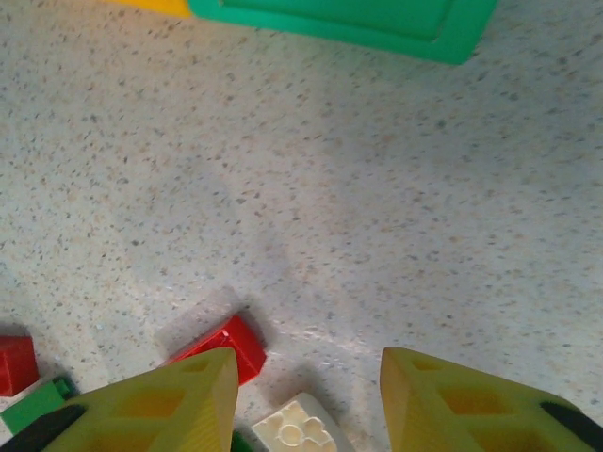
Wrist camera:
[INFO] sideways and up-down gripper shift to the long red lego at <20, 374>: Left 0.18m, down 0.12m.
[INFO] the long red lego at <20, 374> offset from the jaw tips along pointing direction: 0.10m.
